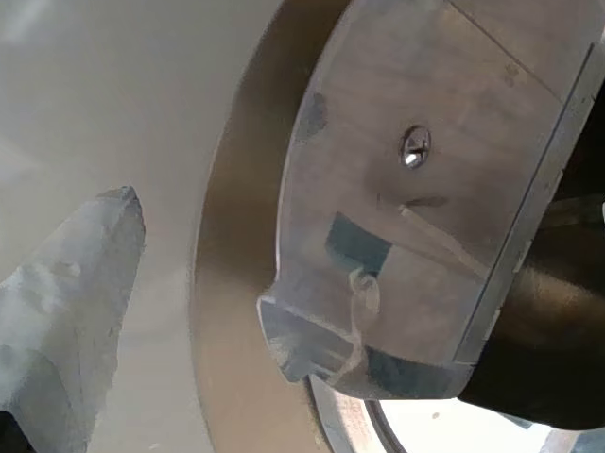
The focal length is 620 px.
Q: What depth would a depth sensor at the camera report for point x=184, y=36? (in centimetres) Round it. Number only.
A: 16
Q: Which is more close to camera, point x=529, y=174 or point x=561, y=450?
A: point x=529, y=174
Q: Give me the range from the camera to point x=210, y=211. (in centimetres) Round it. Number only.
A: 17
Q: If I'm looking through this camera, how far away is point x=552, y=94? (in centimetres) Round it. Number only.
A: 18
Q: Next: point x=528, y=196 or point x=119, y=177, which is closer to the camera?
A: point x=119, y=177
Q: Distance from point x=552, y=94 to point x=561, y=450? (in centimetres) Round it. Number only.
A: 14
